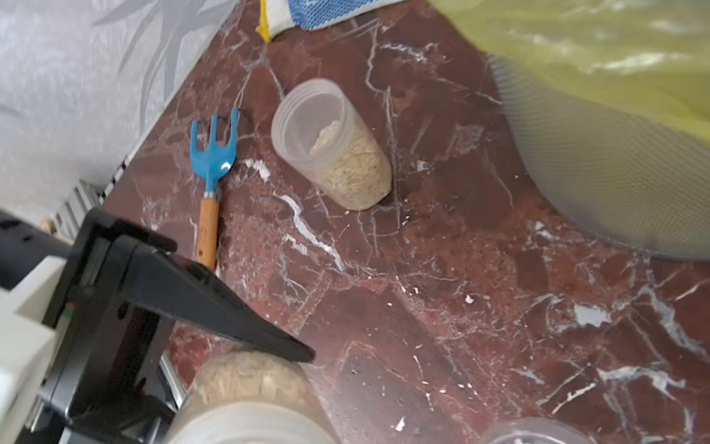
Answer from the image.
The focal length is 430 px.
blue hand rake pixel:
(213, 152)
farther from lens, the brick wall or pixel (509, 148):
brick wall not found
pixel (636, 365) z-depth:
33 centimeters
